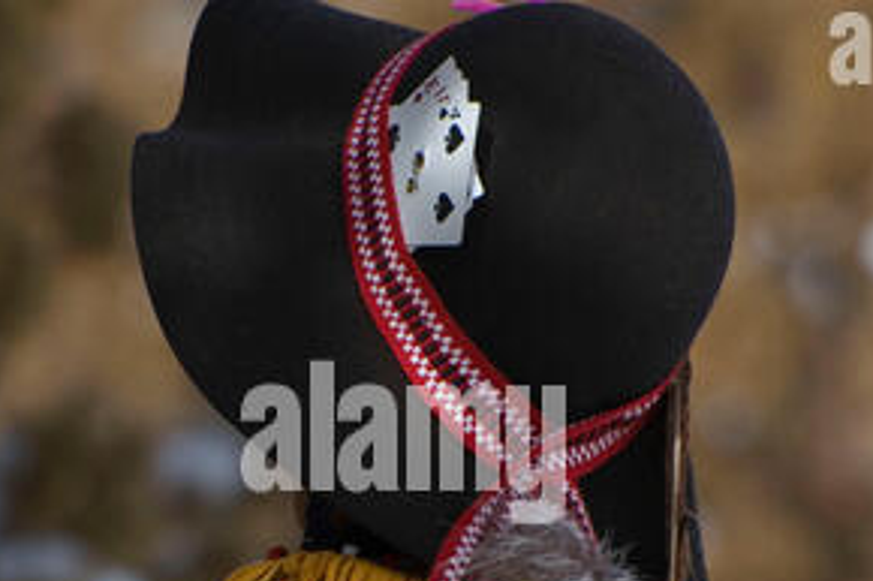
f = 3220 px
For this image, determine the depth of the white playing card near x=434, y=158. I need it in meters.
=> 1.54 m
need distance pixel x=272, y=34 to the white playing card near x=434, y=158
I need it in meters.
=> 0.17 m
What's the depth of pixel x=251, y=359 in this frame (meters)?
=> 1.57 m
